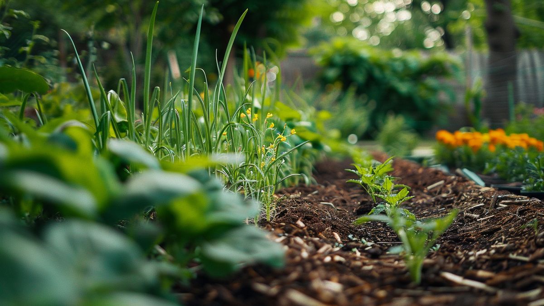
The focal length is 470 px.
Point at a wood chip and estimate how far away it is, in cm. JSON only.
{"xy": [468, 282], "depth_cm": 50.4}
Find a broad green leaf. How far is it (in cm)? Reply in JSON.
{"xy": [100, 257], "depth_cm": 36.0}
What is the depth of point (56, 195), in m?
0.35
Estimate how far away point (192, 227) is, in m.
0.43
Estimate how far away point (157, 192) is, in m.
0.39
